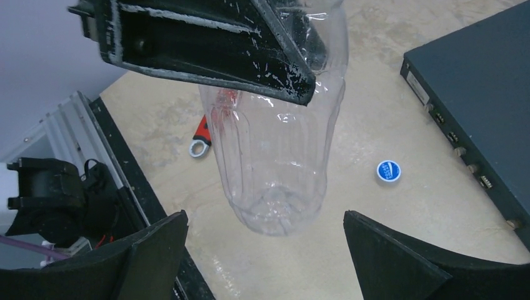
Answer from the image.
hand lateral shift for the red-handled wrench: 103 mm to the left
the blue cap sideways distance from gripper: 156 mm to the right
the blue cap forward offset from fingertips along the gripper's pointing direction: 154 mm
